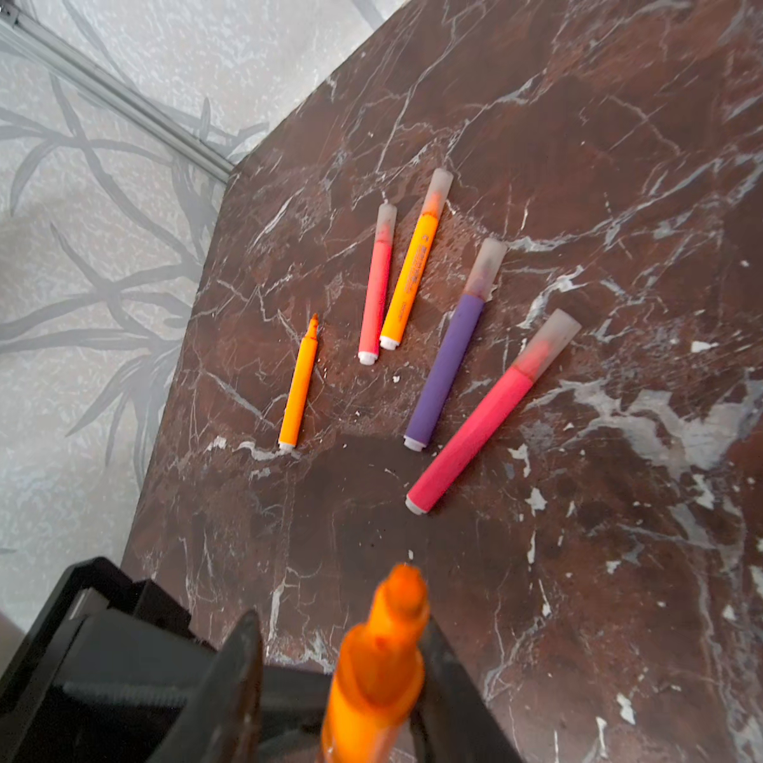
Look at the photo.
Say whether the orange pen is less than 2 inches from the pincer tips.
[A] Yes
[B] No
[A] Yes
